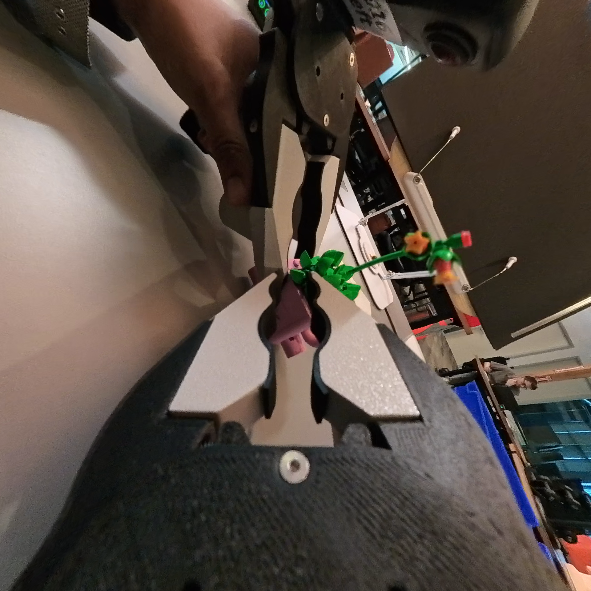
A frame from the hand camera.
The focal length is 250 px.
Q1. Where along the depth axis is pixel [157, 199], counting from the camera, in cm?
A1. 16.0cm from the camera.

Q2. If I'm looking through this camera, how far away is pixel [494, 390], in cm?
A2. About 358.6cm.

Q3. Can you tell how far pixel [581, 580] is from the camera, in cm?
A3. It's about 162.7cm away.

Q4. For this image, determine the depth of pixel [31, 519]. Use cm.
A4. That's 7.8cm.

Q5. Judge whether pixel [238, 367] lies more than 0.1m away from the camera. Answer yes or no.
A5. no

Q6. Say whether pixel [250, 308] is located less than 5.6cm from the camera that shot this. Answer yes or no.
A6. no

